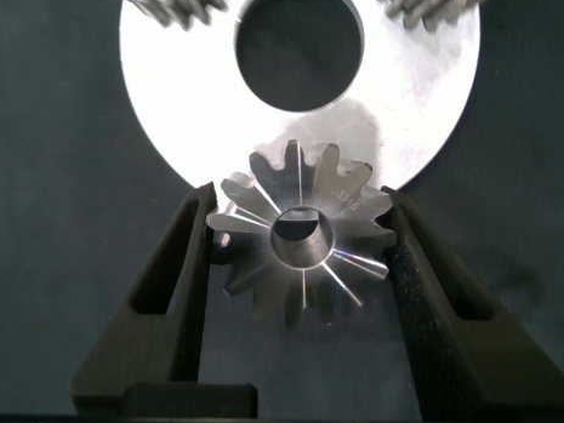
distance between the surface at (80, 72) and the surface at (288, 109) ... 88 millimetres.
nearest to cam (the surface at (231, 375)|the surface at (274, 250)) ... The surface at (274, 250).
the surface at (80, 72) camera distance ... 159 millimetres.
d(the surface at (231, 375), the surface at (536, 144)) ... 169 millimetres.
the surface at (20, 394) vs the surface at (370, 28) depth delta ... 28 millimetres.
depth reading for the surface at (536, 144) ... 171 millimetres.
